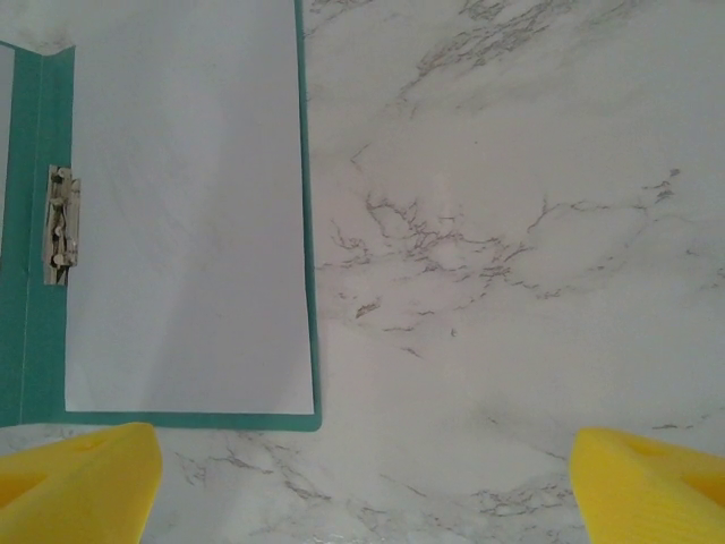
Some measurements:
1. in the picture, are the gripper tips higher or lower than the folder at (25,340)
lower
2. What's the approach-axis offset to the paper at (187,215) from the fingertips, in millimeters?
about 221 mm
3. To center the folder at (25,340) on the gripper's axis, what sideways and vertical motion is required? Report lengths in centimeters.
left: 26.1 cm, down: 11.4 cm
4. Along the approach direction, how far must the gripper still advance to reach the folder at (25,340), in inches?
about 8.4 in
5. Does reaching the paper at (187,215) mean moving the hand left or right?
left
